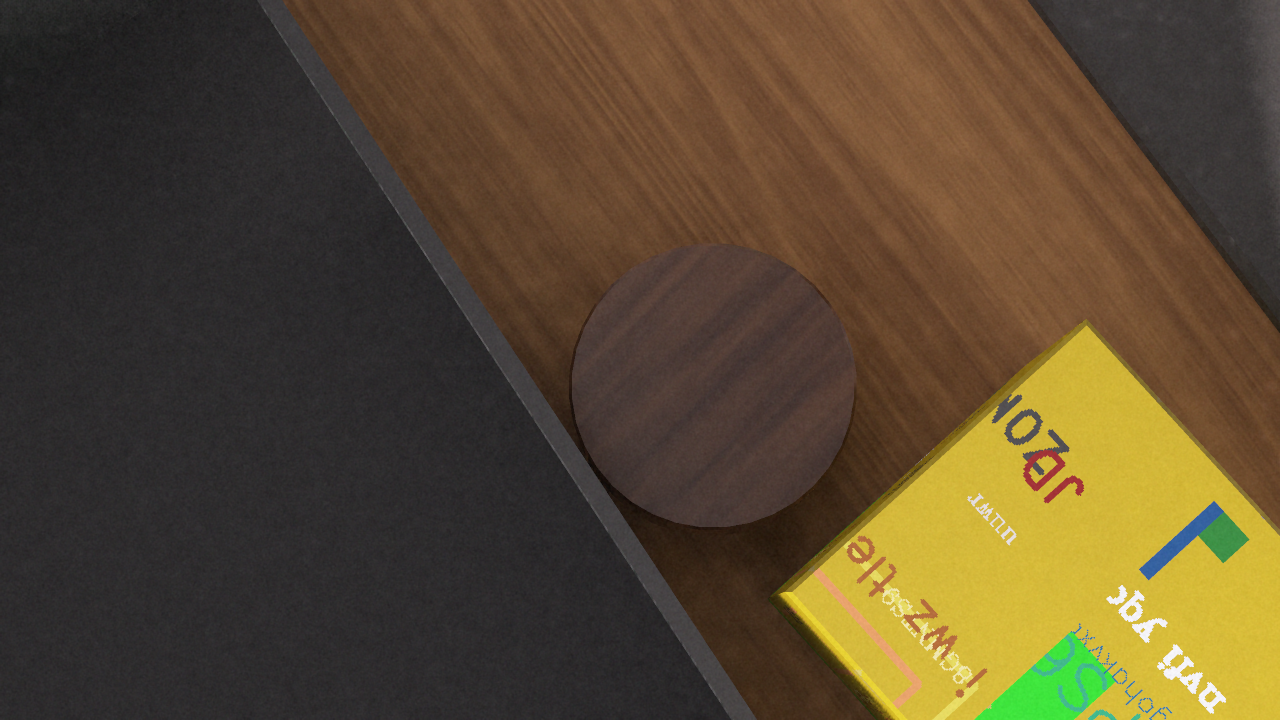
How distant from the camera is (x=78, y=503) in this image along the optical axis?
0.622 m

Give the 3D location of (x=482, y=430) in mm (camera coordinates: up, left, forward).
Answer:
(-13, 29, 622)

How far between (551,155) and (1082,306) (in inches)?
3.99

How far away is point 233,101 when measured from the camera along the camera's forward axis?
628 mm

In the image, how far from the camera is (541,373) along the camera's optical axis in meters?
0.626

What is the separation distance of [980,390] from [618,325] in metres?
0.073

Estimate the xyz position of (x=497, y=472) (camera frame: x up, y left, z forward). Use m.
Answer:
(-0.020, 0.026, 0.622)

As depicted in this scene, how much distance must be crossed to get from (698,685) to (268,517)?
0.084m

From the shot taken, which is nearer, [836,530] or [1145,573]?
[1145,573]

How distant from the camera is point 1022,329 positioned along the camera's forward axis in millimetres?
626

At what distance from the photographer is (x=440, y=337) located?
2.047 feet

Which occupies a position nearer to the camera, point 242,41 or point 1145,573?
point 1145,573

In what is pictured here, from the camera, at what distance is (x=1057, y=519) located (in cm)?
53.1

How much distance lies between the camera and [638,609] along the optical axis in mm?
620

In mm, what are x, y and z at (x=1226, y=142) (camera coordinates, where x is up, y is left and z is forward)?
(39, -106, 619)

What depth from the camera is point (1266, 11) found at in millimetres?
621

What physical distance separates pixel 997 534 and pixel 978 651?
18 mm

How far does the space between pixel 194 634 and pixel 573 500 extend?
0.239ft

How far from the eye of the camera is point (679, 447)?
59.4 centimetres

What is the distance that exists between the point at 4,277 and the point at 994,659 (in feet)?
0.675

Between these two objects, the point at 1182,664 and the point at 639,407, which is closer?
the point at 1182,664
